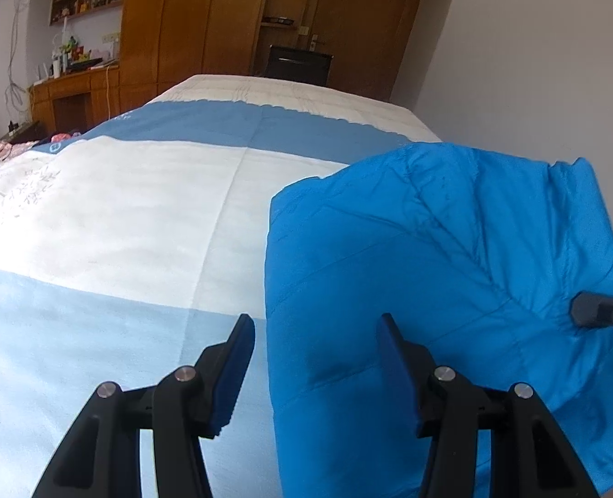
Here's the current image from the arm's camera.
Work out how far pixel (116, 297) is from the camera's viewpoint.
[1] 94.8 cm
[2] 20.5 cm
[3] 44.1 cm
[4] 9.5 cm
2
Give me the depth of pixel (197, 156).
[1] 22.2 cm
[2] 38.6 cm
2
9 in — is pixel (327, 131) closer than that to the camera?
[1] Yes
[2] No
2
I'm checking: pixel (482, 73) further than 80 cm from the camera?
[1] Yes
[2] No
1
